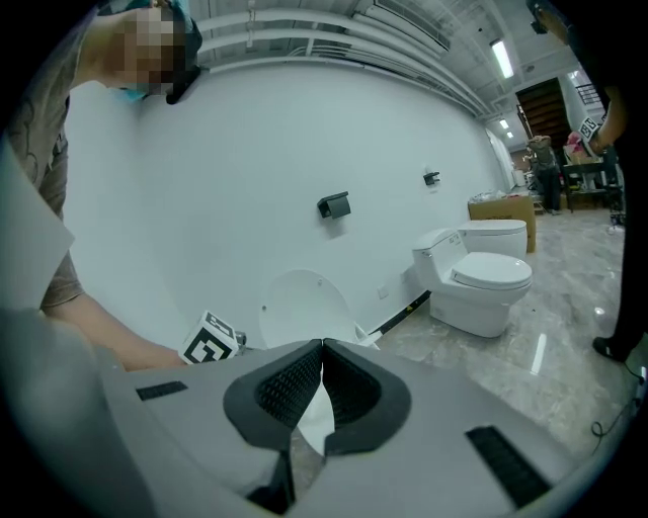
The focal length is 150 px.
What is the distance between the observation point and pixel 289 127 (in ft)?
2.617

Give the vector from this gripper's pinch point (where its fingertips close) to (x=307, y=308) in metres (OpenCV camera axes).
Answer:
(-0.067, 0.143, 0.492)

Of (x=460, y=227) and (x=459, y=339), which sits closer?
(x=459, y=339)

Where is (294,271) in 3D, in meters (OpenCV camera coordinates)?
(-0.125, 0.049, 0.600)

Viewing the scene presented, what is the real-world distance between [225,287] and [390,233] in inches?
44.78

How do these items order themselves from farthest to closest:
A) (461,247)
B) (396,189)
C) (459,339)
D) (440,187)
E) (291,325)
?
(440,187), (396,189), (461,247), (459,339), (291,325)

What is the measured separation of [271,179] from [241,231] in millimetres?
342

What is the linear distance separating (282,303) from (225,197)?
2.168 ft

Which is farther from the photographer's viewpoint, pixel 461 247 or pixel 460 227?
pixel 460 227

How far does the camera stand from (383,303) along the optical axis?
1089mm

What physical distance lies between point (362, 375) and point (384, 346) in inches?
45.96

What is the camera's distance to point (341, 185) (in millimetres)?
933

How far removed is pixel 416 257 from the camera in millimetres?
948

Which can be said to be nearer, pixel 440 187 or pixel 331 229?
pixel 331 229

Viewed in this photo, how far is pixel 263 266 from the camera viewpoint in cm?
82.1

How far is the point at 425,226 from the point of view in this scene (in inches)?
47.14

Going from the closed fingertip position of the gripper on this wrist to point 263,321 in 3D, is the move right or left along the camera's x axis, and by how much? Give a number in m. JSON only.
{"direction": "left", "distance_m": 0.233}

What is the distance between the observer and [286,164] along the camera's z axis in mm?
815

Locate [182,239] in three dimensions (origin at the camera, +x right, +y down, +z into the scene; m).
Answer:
(-0.796, -0.113, 0.668)

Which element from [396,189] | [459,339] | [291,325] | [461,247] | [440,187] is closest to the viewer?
[291,325]

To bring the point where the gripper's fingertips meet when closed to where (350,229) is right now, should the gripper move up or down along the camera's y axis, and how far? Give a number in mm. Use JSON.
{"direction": "up", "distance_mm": 248}

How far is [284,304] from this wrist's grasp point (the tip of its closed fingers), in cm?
51.3

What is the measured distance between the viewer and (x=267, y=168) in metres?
0.786

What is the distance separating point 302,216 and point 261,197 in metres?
0.253

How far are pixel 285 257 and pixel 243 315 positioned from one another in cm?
41.7

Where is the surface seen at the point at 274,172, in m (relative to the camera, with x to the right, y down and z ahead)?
(-0.296, -0.508, 0.800)

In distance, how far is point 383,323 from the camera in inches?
43.48
